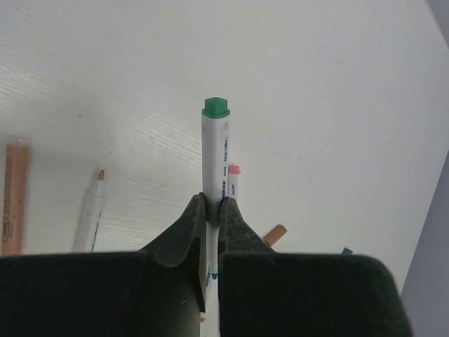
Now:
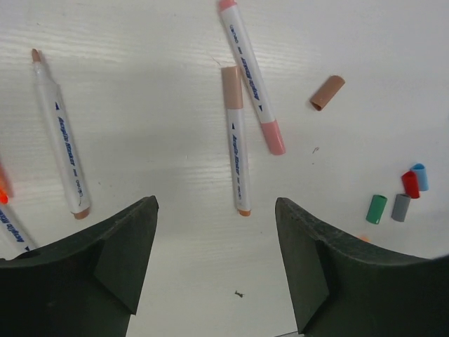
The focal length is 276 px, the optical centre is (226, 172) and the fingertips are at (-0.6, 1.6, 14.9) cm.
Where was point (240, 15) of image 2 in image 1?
[240, 179]
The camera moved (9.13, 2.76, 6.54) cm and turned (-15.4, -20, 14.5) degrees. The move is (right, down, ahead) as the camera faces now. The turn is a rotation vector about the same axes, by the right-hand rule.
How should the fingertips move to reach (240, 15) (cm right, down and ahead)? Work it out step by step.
Same point in image 1: (240, 179)
Lens distortion: small
Without the rotation = (240, 179) rotated by (15.4, 20, -14.5) degrees = (336, 83)
Shift in x = 336 - 240 = 96 px
Pixels from centre = 336 - 226 = 110 px
Depth = (focal length * move right - pixels from centre * move ahead) / shift = (276 * 9.13 - 110 * 6.54) / 96 = (2519.88 - 719.4) / 96 = 1800.48 / 96 = 18.8 cm
Right of the camera: about 0.9 cm
Down from the camera: about -10.9 cm
Offset = (right, down, depth) - fingertips = (0.9, -10.9, 18.8) - (-0.6, 1.6, 14.9) = (1.5, -12.5, 3.9) cm
Between the fingers? no
